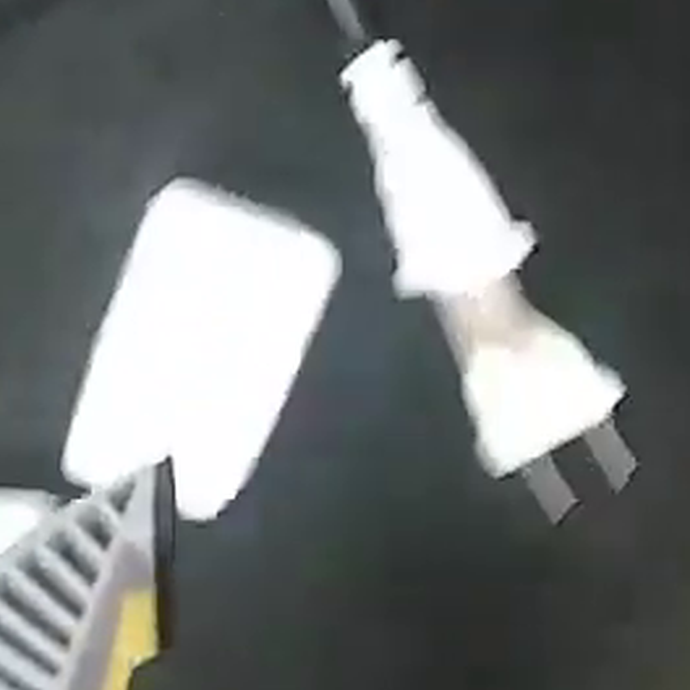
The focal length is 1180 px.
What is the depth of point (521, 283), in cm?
21.7
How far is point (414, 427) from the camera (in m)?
0.221
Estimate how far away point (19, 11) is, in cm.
19.9
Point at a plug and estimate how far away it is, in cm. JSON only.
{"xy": [534, 390], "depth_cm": 21.9}
